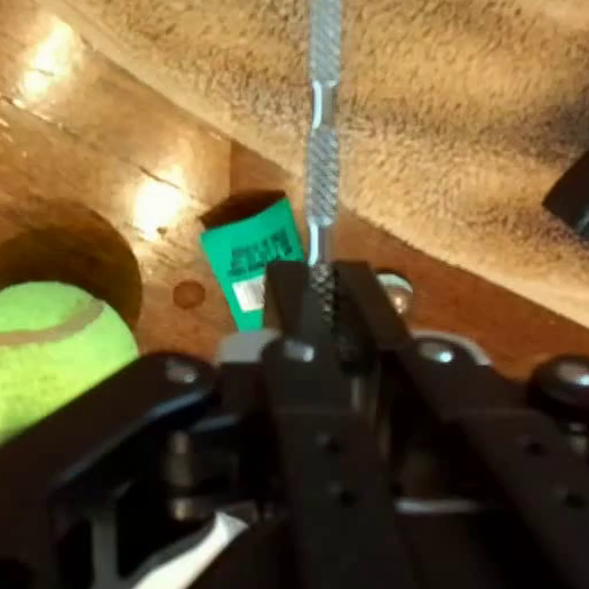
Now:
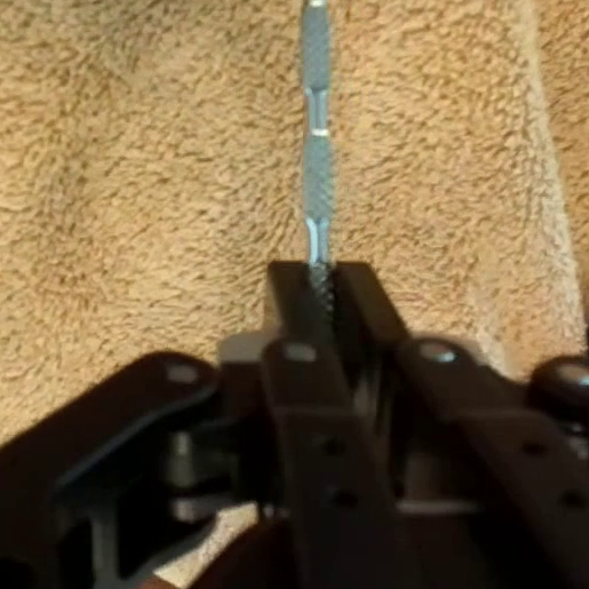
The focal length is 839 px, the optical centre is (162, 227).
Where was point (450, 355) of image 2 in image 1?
on the gripper
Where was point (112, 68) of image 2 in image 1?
out of view
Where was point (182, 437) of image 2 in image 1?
on the gripper
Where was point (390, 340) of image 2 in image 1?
on the gripper
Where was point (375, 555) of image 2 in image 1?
on the gripper
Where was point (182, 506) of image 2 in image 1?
on the gripper
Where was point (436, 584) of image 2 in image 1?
on the gripper
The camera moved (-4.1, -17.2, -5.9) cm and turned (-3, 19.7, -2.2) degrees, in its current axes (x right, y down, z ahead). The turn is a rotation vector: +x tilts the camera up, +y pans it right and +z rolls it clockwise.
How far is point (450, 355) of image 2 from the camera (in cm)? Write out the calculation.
Match in image 1: it moves with the camera, so can't triangulate
Depth ≈ 12.7 cm
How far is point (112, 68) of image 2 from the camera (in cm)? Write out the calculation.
Match in image 1: out of view, so can't triangulate
Depth ≈ 20.5 cm
